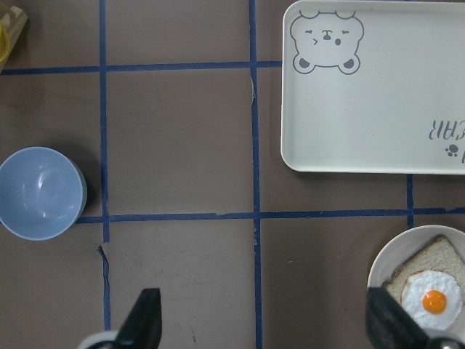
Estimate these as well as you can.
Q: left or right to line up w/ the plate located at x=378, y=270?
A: Right.
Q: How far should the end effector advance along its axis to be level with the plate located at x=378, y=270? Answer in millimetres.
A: About 344 millimetres, forward only.
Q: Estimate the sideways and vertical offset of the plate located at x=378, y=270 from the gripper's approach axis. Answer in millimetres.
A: Move the gripper 204 millimetres to the right and 126 millimetres down.
